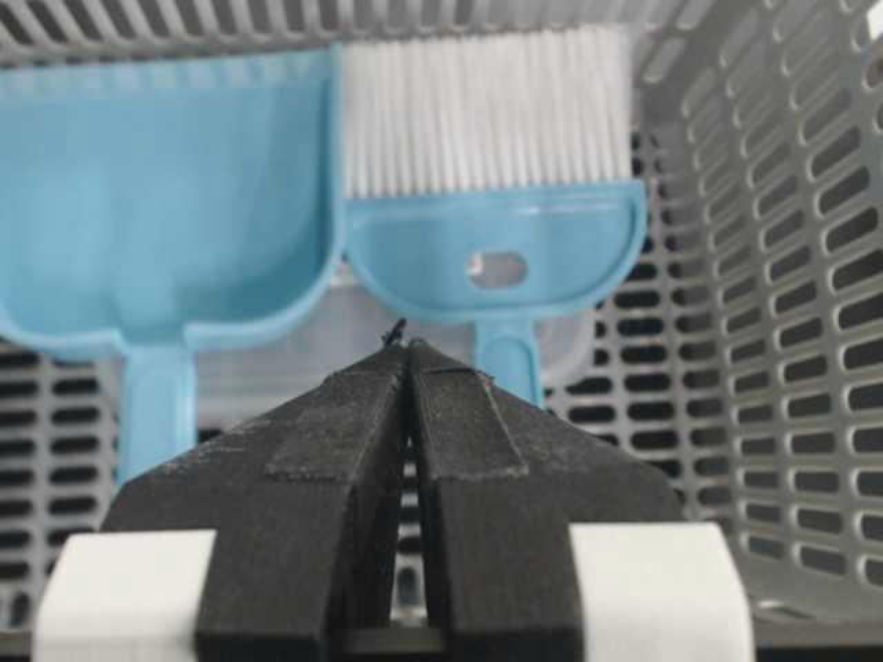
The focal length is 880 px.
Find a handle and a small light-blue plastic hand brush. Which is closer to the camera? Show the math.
Handle: pixel (160, 373), depth ~ 32.1 cm
Small light-blue plastic hand brush: pixel (489, 157), depth ~ 37.7 cm
Comparison: 32.1 < 37.7
Answer: handle
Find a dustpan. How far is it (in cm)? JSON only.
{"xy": [170, 189], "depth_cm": 37.7}
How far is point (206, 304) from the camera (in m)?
0.357
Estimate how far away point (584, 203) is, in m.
0.372
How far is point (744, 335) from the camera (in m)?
0.406
